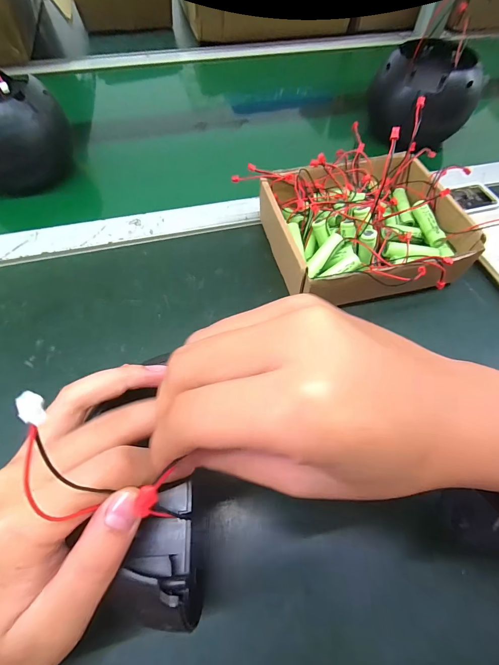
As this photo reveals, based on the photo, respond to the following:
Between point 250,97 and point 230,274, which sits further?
point 250,97

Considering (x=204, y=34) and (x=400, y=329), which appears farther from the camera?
(x=204, y=34)

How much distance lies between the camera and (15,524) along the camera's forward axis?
112 millimetres

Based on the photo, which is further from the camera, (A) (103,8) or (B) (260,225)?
(A) (103,8)

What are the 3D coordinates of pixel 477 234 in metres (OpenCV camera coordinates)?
(0.197, -0.084, 0.275)

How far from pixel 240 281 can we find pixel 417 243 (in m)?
0.171

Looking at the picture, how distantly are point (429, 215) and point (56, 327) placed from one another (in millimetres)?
361

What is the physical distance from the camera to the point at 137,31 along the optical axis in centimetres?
67.5

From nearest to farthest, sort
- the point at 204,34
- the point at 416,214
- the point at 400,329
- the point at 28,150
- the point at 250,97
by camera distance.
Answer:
the point at 400,329 < the point at 416,214 < the point at 28,150 < the point at 204,34 < the point at 250,97

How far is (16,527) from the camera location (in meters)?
0.112

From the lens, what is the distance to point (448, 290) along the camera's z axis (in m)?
0.308

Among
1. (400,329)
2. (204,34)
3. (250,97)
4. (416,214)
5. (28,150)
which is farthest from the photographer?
(250,97)

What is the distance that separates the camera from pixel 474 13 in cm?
63.6

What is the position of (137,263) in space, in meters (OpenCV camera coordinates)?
(-0.115, -0.071, 0.328)

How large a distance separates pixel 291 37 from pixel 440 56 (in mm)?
368

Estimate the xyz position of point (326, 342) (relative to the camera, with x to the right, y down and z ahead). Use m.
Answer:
(0.021, 0.003, 0.087)

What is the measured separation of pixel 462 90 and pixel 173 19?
0.603 metres

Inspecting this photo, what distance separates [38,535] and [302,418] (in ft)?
0.358

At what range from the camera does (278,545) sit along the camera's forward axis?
8.11 inches

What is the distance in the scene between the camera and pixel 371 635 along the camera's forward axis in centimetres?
18.4

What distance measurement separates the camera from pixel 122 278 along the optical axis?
0.319 m

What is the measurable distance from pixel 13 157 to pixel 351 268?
375 mm

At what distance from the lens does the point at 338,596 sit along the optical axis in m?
0.194
